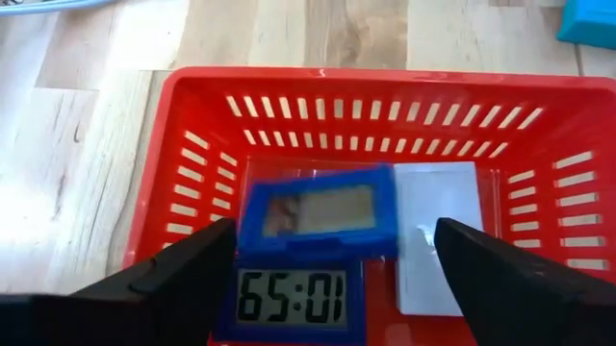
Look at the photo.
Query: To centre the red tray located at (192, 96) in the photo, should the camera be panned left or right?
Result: Left
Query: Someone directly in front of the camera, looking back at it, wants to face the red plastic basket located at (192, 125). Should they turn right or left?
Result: Right
